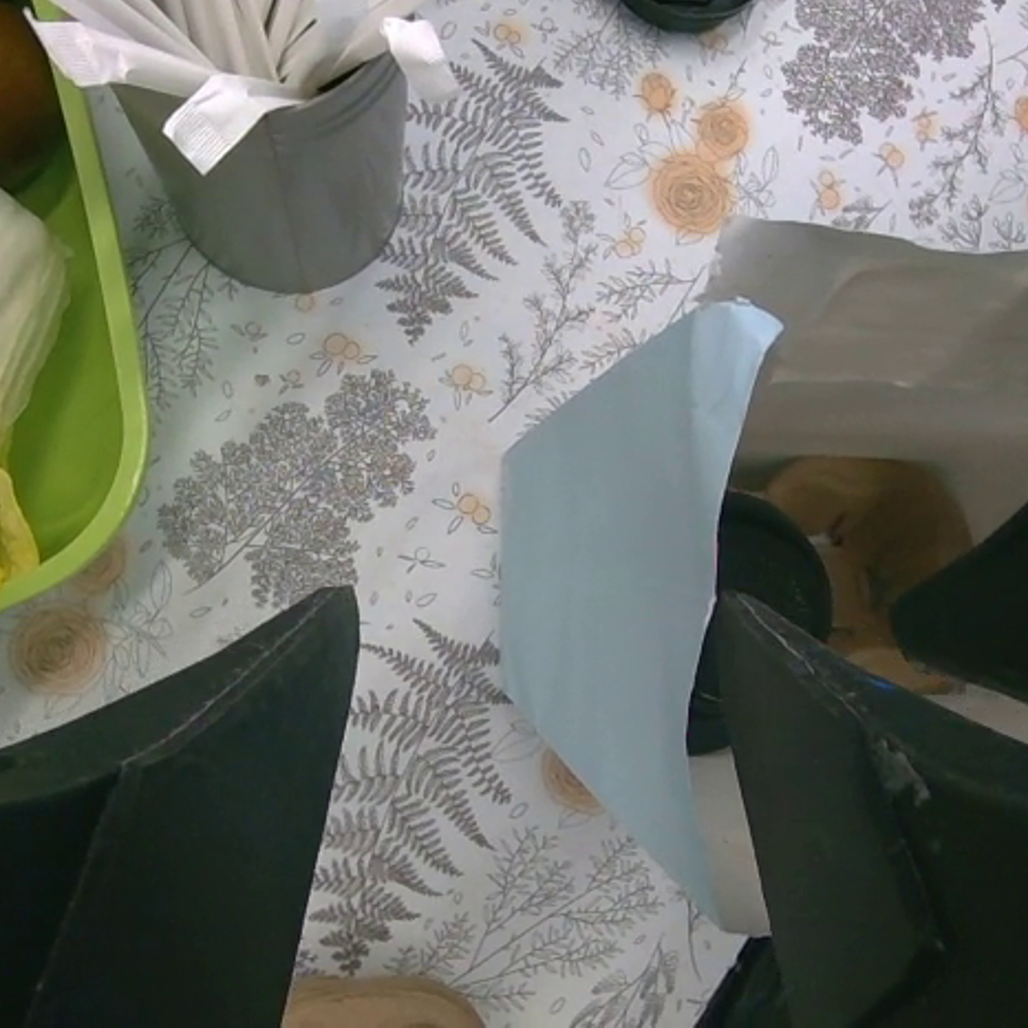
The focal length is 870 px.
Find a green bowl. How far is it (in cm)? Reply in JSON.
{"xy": [82, 431], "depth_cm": 37.5}
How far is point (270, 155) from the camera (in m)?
0.271
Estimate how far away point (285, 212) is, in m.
0.319
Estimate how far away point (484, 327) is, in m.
0.415
